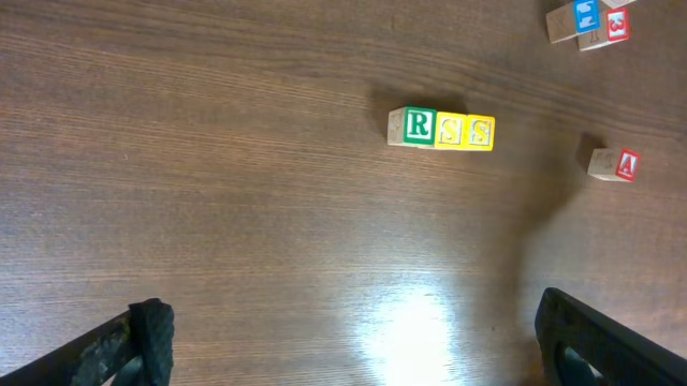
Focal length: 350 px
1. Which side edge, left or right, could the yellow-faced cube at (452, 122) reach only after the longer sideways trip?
left
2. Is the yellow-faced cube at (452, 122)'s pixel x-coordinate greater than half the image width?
yes
